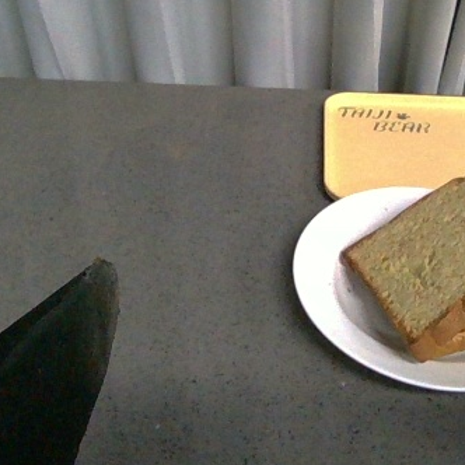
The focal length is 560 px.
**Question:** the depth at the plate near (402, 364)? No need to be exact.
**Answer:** 344 mm

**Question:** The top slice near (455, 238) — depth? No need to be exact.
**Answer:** 381 mm

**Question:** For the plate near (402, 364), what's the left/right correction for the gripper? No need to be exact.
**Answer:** right: 62 mm

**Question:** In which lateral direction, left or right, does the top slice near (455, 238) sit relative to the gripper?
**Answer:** right

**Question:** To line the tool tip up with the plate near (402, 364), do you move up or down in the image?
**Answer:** down

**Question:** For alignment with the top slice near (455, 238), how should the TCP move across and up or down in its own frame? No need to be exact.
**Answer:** right: 106 mm; down: 166 mm

